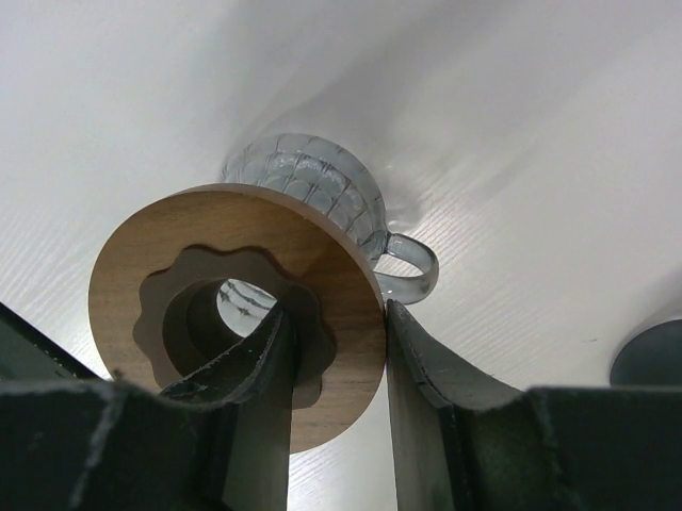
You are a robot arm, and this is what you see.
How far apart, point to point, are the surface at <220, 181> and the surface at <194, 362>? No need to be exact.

roughly 6 in

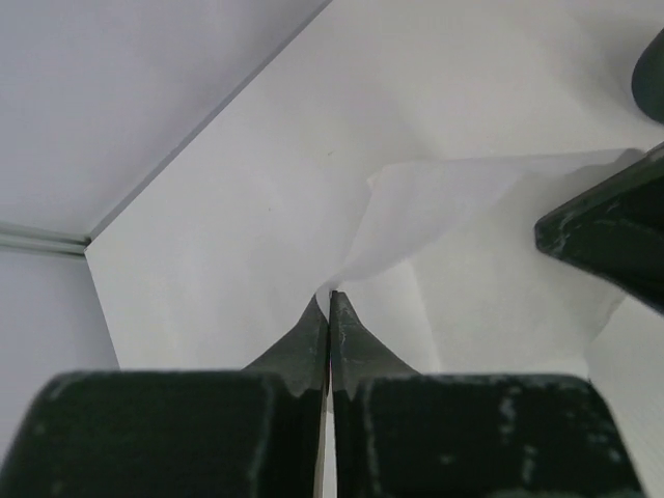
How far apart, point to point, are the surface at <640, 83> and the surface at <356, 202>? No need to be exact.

roughly 11 in

